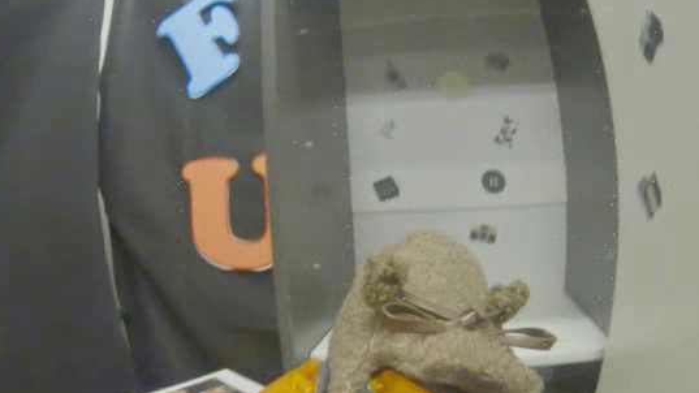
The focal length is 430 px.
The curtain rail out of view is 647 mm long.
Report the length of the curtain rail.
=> 647 mm
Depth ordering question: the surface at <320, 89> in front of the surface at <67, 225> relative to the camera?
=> Yes.
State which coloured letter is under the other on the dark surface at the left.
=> The orange letter U is under the blue letter F.
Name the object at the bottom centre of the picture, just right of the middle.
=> It is a fuzzy tan plush toy with a ribbon bow.
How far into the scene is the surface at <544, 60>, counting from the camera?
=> Approx. 60.3 cm.
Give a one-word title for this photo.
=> Plush
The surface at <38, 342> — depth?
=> Approx. 79.1 cm.
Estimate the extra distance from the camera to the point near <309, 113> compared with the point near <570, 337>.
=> Approx. 10.4 cm.
